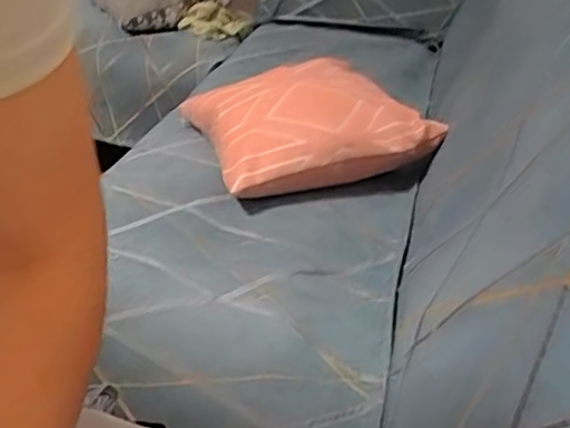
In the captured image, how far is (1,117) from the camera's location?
0.323 meters

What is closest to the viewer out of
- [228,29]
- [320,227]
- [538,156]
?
[538,156]

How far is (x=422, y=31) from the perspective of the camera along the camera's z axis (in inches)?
80.82

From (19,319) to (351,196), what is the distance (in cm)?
82.8

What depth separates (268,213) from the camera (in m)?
1.068

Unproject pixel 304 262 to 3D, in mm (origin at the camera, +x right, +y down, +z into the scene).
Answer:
(28, 70, 958)

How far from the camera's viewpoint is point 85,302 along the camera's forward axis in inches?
14.45

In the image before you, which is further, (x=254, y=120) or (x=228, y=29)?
(x=228, y=29)

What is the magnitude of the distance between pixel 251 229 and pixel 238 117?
0.241 metres

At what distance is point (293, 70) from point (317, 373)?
684 millimetres

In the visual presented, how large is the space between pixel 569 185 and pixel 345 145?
0.572 meters

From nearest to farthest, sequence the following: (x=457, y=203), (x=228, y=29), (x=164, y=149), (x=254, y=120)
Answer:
(x=457, y=203) → (x=254, y=120) → (x=164, y=149) → (x=228, y=29)

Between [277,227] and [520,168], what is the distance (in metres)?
0.411

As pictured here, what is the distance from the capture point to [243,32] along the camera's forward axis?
2.038 metres

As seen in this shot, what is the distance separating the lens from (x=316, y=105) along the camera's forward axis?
46.01 inches

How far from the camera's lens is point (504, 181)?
771mm

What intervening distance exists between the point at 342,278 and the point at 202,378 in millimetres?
279

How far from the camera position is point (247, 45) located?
2188mm

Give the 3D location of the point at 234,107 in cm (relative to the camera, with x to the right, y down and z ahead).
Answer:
(-9.1, -19.1, 118.9)

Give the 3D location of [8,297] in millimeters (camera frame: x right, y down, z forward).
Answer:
(-149, 45, 352)

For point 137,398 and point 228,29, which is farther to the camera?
point 228,29

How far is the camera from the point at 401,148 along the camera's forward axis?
3.670ft

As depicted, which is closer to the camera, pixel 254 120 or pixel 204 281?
pixel 204 281
